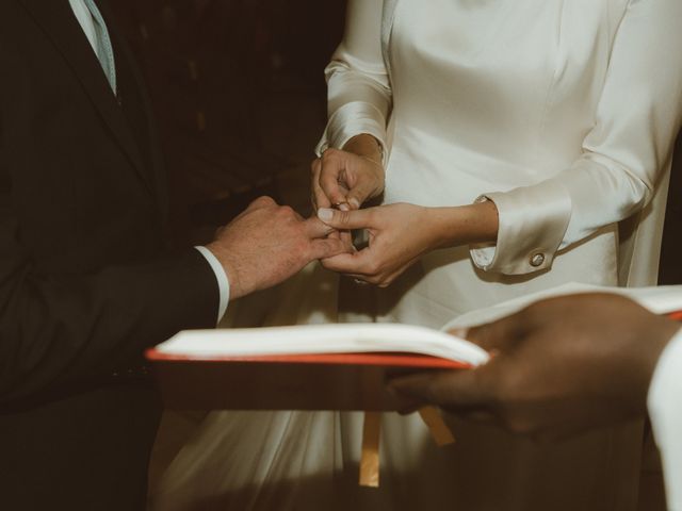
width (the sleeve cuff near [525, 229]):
4 inches
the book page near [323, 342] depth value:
27 inches
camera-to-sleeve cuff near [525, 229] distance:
38 inches
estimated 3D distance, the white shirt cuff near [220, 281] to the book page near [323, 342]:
9 inches
